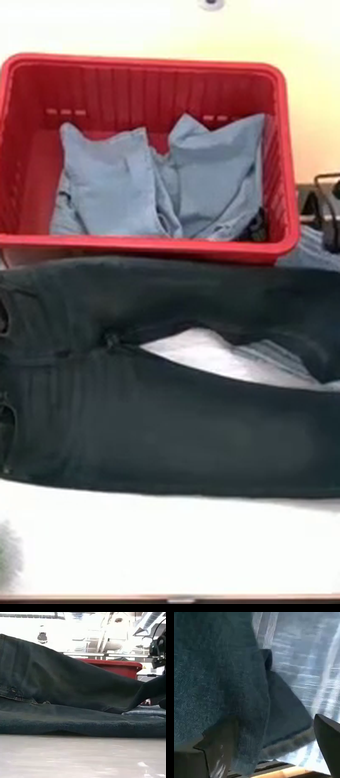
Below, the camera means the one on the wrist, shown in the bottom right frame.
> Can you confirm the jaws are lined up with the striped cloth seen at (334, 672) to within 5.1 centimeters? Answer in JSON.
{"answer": false}
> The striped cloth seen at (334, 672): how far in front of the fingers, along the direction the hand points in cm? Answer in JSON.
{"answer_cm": 6.8}
